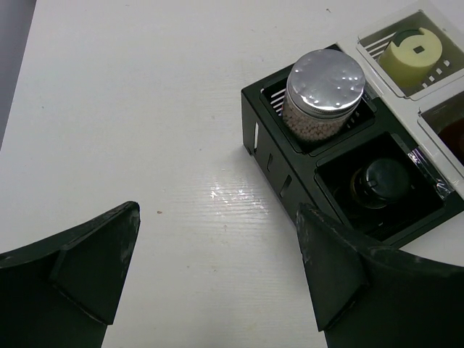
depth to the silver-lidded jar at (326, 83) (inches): 8
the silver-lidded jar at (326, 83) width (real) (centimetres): 6
